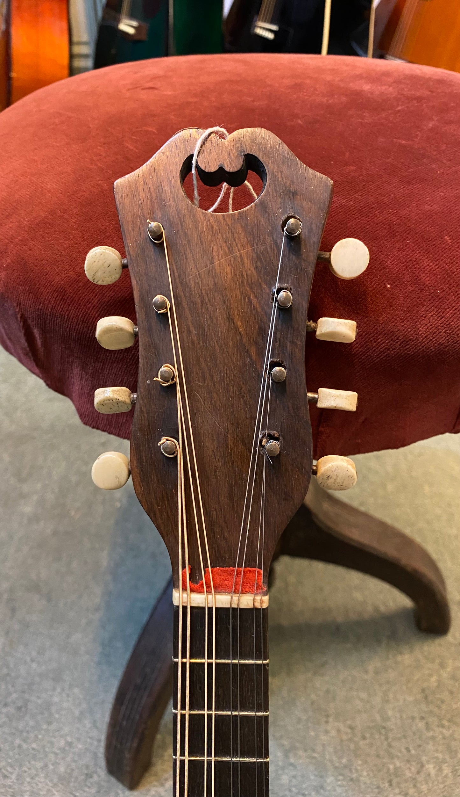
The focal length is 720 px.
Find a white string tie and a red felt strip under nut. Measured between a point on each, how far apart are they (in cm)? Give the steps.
White string tie: pixel (224, 186), depth ≈ 24.3 cm
Red felt strip under nut: pixel (228, 580), depth ≈ 24.1 cm
Offset in the image plane ≈ 13.3 cm
Depth offset = 24.3 − 24.1 = 0.2 cm
Total distance = √(offset in the image plane² + depth offset²) = √(13.3² + 0.2²) = 13.3 cm
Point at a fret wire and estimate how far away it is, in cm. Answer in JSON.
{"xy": [223, 759], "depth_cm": 24.0}
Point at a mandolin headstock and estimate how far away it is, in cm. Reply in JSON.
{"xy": [223, 351], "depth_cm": 23.4}
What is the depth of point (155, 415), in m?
0.237
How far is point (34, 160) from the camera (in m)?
0.269
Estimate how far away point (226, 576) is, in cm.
24.1
